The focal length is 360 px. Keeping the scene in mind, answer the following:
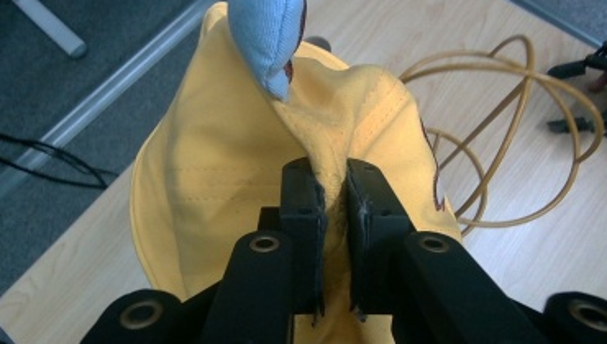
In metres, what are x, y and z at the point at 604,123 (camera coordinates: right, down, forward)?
(0.358, -0.058, 0.430)

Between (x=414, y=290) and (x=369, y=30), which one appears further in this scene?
(x=369, y=30)

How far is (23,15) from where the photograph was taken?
4.292ft

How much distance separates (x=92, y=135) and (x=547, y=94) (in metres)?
1.230

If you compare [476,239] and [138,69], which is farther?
[138,69]

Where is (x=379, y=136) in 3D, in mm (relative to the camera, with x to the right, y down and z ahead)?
(29, -14, 138)

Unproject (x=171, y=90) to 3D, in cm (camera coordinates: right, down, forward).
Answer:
(-44.9, -27.6, 119.7)

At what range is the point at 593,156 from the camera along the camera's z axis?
47.2cm

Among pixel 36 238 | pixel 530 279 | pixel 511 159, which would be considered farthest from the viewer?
pixel 36 238

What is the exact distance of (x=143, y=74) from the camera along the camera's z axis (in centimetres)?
121.9

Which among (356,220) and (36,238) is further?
(36,238)

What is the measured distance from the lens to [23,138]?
45.69 inches

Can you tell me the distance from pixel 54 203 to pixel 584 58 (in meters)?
1.350

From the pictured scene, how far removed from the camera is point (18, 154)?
3.755ft

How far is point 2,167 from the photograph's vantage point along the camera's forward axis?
1134 mm

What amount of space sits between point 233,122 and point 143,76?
48.84 inches

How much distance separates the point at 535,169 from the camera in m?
0.470

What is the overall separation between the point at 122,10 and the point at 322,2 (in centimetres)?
108.1

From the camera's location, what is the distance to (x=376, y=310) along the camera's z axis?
0.280 feet

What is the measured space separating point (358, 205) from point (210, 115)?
0.083m

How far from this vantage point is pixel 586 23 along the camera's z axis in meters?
1.267

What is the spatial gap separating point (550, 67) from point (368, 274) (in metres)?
0.572

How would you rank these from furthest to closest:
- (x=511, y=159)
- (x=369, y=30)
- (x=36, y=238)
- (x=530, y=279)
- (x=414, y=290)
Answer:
(x=36, y=238), (x=369, y=30), (x=511, y=159), (x=530, y=279), (x=414, y=290)
